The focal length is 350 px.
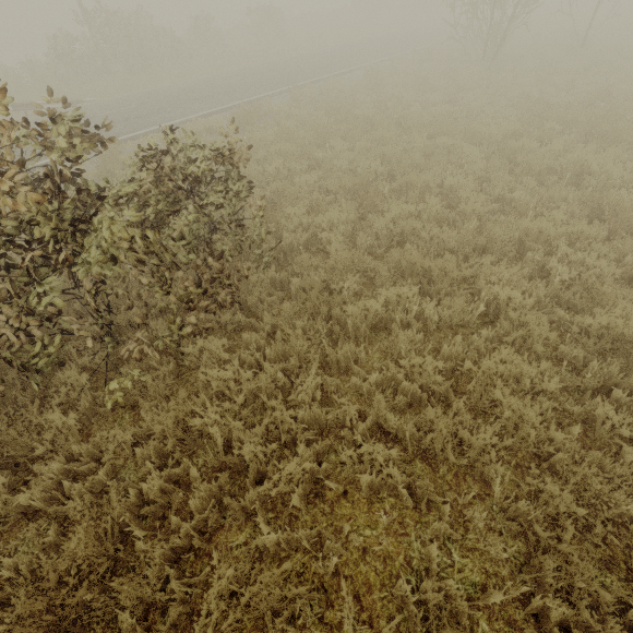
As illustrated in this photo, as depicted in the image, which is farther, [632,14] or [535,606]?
[632,14]

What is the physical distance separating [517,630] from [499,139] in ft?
32.3

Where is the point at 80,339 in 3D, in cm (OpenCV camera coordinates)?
(-345, 34, 516)

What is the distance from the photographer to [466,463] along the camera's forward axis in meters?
3.30

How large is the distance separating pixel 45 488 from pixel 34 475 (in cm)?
56

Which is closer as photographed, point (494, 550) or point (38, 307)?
point (494, 550)

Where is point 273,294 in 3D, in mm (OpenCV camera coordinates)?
(-667, -349, 5443)

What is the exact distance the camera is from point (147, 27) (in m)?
24.2

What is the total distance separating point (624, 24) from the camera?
2076 centimetres

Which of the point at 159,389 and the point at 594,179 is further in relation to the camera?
the point at 594,179

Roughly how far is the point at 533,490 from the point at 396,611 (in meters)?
1.49

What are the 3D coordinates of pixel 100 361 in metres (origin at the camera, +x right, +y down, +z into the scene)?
(-2.71, 0.57, 4.45)

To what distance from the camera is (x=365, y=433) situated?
3.61 m

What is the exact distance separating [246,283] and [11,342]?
2791 mm

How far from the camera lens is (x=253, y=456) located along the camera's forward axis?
3.40 meters

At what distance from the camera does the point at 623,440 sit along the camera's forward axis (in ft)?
11.4

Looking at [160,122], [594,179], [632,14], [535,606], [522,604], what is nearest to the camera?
[535,606]

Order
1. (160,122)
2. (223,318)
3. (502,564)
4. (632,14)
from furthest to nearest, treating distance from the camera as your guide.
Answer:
(632,14)
(160,122)
(223,318)
(502,564)

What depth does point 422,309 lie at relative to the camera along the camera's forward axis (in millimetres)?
4754

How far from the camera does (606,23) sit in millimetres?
22890

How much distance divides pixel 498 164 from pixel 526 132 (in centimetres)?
244

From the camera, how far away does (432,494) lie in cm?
314

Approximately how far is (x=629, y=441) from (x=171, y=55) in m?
30.1
